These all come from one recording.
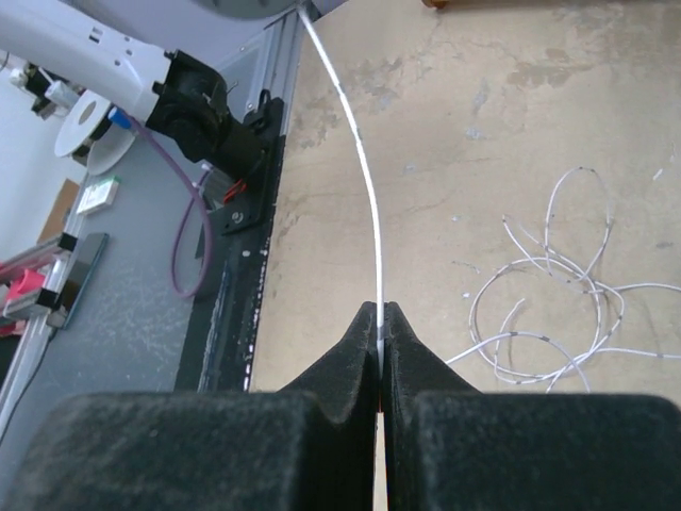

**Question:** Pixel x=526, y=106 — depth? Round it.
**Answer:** about 0.38 metres

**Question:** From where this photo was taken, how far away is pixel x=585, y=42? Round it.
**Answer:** about 0.37 metres

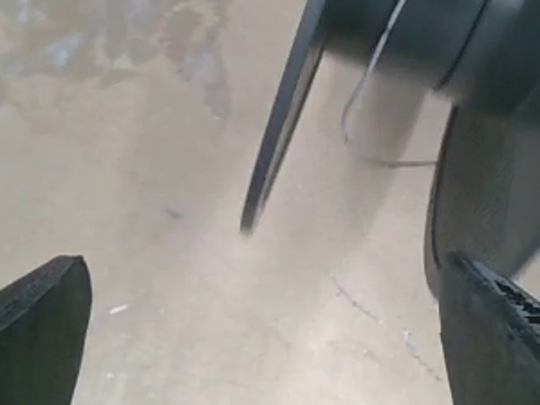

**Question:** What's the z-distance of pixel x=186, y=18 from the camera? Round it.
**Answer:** about 0.40 metres

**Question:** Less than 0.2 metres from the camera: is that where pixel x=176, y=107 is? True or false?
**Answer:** false

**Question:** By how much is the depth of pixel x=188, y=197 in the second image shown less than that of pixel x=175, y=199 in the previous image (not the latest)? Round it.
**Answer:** 0.32 metres

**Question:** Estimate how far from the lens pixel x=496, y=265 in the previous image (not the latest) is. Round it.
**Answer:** about 0.34 metres

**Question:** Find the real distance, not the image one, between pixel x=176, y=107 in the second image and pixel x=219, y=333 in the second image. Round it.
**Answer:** about 0.11 metres

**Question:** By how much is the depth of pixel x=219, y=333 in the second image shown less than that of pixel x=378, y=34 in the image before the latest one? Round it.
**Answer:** 0.19 metres

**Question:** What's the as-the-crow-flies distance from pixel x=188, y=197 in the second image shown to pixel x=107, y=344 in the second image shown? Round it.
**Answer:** about 0.08 metres

